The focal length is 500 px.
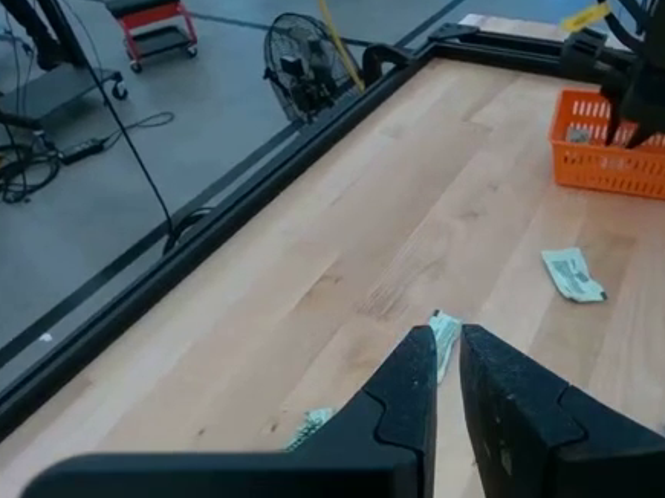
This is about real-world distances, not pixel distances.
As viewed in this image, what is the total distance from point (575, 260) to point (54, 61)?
3140 millimetres

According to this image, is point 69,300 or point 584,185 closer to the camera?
point 584,185

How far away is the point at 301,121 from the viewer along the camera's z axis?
2.011 m

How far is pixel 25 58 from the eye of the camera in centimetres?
297.9

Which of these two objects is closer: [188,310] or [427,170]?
[188,310]

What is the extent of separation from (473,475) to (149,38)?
11.003ft

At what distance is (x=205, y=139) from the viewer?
2.411 meters

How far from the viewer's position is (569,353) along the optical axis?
346 mm

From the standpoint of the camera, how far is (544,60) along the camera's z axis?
649 millimetres

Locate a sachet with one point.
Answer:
[441, 338]

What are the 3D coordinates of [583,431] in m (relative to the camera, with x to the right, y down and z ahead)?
(0.031, 0.023, 0.057)

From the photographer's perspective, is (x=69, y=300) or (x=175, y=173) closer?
(x=69, y=300)

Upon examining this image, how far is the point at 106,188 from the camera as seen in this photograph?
7.270ft

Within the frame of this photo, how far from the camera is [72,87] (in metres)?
2.744

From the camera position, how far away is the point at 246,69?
9.570 feet

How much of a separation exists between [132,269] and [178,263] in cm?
145.4

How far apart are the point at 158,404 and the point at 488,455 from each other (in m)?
0.342

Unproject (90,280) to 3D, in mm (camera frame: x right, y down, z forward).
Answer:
(-815, 108, 1803)
